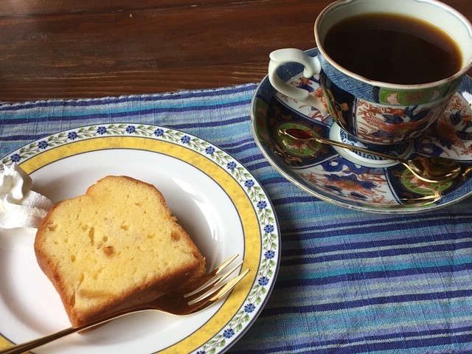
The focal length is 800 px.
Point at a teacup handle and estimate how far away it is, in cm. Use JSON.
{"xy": [307, 72], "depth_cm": 44.6}
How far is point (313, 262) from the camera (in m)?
0.425
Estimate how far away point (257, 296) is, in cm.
39.4
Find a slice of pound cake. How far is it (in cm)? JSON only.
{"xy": [114, 249], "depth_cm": 40.9}
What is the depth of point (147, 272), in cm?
40.1
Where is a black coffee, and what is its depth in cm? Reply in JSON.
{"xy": [393, 49], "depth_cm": 44.9}
